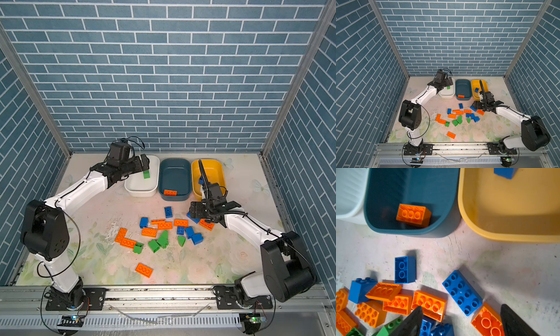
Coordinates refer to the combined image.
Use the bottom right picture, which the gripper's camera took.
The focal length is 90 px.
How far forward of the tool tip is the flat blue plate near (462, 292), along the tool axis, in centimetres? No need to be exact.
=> 5 cm
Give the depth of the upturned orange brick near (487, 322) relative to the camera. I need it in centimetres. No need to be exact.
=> 14 cm
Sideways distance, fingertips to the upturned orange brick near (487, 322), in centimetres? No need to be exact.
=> 4 cm to the right
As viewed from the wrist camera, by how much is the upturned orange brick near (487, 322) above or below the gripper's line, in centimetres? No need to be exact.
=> 5 cm down
